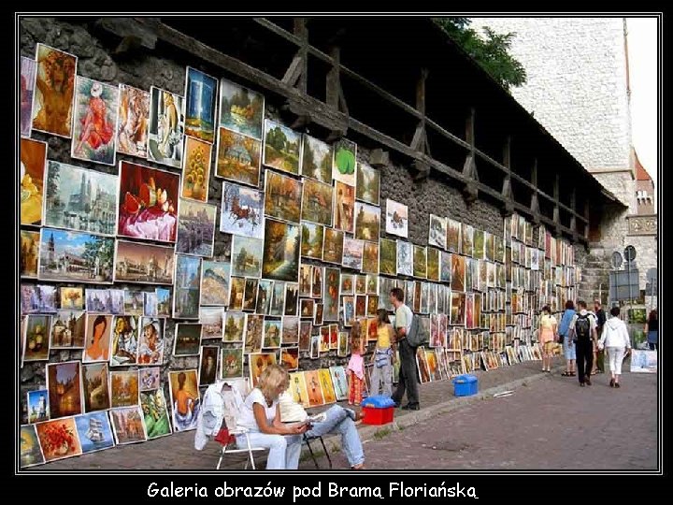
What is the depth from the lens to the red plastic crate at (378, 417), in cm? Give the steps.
Opposite edges: (362, 416), (393, 416)
Actual span parallel to the image plane ≈ 35.4 cm
Span in pixels = 393 - 362 = 31 px
Focal length ≈ 760 px
Depth = focal length · actual span / span in pixels = 760 · 35.4 / 31 = 867.9 cm
